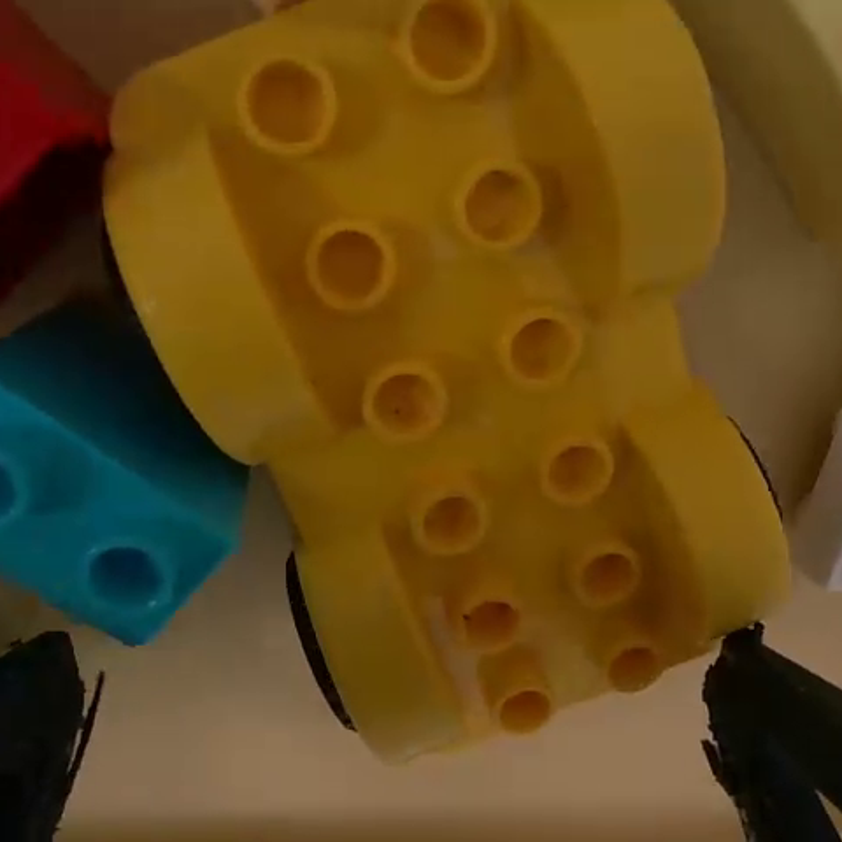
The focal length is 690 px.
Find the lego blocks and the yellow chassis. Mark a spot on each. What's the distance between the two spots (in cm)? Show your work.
Lego blocks: at (472, 283), depth ≈ 7.2 cm
Yellow chassis: at (490, 413), depth ≈ 7.7 cm
Difference in the image plane ≈ 1.4 cm
Depth difference = 7.7 - 7.2 = 0.5 cm
Total distance = √(difference in the image plane² + depth difference²) = √(1.4² + 0.5²) = 1.5 cm
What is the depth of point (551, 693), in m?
0.091
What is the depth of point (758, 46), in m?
0.080
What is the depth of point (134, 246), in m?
0.063
